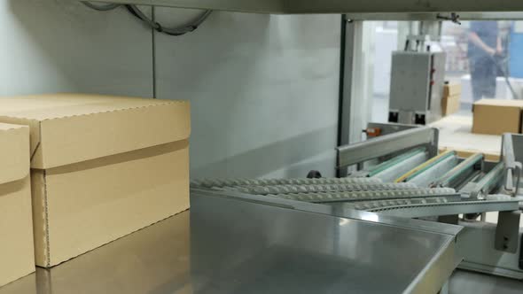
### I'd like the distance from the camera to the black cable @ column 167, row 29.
2.63 m

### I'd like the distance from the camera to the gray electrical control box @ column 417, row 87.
3.93 m

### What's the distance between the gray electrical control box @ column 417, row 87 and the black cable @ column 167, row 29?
1.66 m

